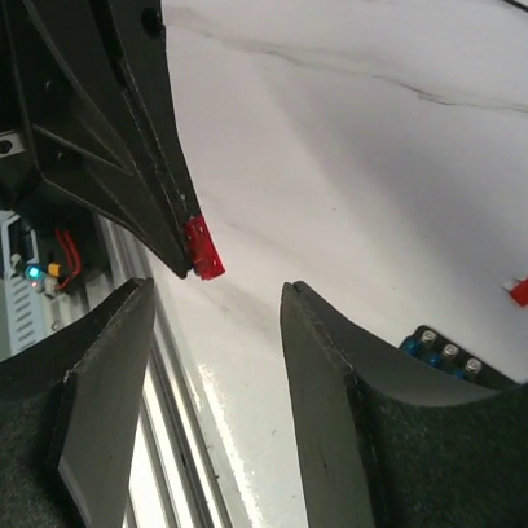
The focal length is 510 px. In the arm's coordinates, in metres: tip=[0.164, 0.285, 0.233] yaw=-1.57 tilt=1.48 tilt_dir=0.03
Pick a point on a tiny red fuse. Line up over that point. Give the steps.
Tiny red fuse: pixel (210, 267)
Where the gripper would land: (352, 439)
Error right in the picture ≈ 0.000 m
Error up in the picture ≈ 0.009 m
Picture right, in the arm's axes = (cos(yaw), sin(yaw)) = (cos(-1.57), sin(-1.57)) = (0.001, -1.000)
Picture up, in the arm's axes = (-sin(yaw), cos(yaw)) = (1.000, 0.001)
Move = error right * picture right + error up * picture up = 0.000 * (0.001, -1.000) + 0.009 * (1.000, 0.001) = (0.009, 0.000) m
New position = tip + move = (0.164, 0.285) + (0.009, 0.000) = (0.173, 0.285) m
Length of the move = sqrt(0.009^2 + 0.000^2) = 0.009 m
Lined up before the move (within 0.02 m)? 0.009 < 0.02, so yes
